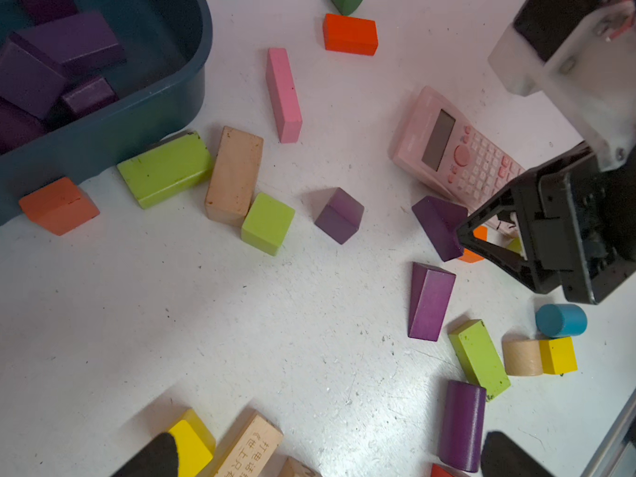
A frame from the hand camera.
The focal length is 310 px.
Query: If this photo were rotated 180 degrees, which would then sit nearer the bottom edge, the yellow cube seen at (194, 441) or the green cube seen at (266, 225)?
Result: The green cube
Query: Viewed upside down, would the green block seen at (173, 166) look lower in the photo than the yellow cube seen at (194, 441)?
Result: Yes
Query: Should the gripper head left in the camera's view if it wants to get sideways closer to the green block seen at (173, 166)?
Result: Yes
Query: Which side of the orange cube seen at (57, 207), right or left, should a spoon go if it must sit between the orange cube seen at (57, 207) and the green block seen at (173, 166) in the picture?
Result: Right
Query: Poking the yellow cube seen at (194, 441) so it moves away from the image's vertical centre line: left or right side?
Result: Right
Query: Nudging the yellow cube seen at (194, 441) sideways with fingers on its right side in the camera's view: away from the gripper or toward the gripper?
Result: Away from the gripper
